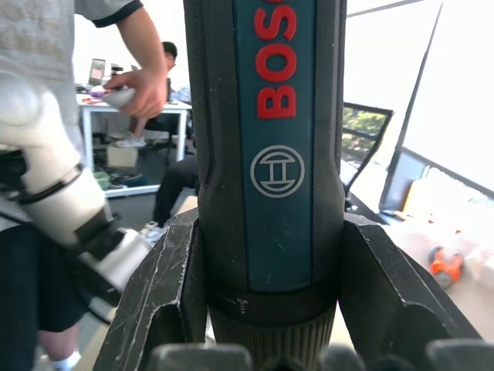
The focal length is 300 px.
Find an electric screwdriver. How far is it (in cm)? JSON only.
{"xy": [266, 79], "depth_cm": 6.1}
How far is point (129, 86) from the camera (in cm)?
53.4
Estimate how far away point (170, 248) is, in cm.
6.8
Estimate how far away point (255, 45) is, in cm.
6.0
